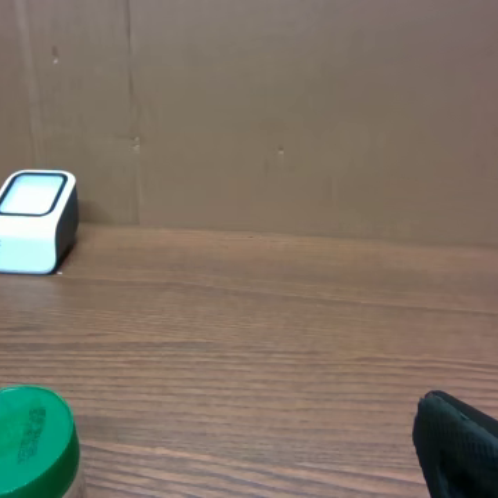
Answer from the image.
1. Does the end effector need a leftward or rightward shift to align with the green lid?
Left
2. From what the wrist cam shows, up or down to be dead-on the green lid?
Down
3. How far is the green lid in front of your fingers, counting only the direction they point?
53mm
